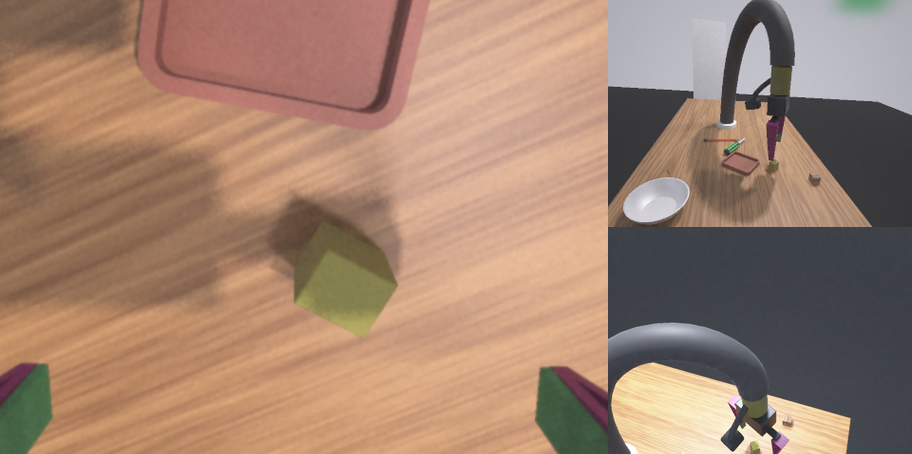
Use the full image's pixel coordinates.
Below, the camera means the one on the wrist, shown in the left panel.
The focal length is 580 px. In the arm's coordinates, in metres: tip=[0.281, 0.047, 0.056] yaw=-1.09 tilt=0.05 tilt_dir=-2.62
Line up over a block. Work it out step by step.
Block: pixel (343, 280)
Spot straight below the gripper: (294, 258)
Error right in the picture ≈ 0.015 m
Error up in the picture ≈ 0.005 m, after correcting for the viewing angle (in raw pixels, the point is below the landing spot)
Picture right, in the arm's axes = (cos(yaw), sin(yaw)) = (cos(-1.09), sin(-1.09)) = (0.462, -0.887)
Picture up, in the arm's axes = (-sin(yaw), cos(yaw)) = (0.887, 0.462)
Move = error right × picture right + error up × picture up = 0.015 × (0.462, -0.887) + 0.005 × (0.887, 0.462) = (0.011, -0.011) m
Goal = tip + move = (0.281, 0.047) + (0.011, -0.011) = (0.292, 0.036) m
Length of the move = √(0.011² + (-0.011)²) = 0.016 m
Lined up before the move (within 0.02 m)? 0.016 < 0.02, so yes
